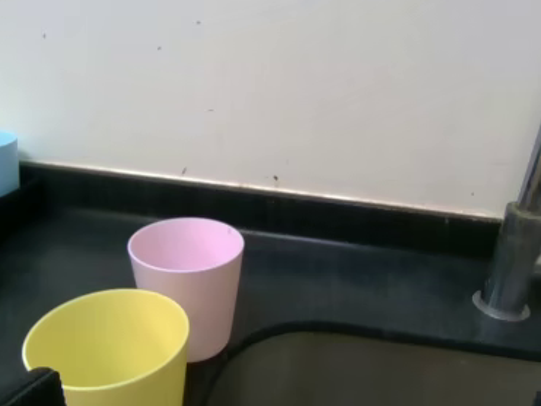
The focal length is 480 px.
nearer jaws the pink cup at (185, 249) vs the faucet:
pink cup
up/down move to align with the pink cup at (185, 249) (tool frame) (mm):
down 102
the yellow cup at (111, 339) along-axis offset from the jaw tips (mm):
138
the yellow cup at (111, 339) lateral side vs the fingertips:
left
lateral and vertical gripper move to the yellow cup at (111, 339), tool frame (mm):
left 108, down 107
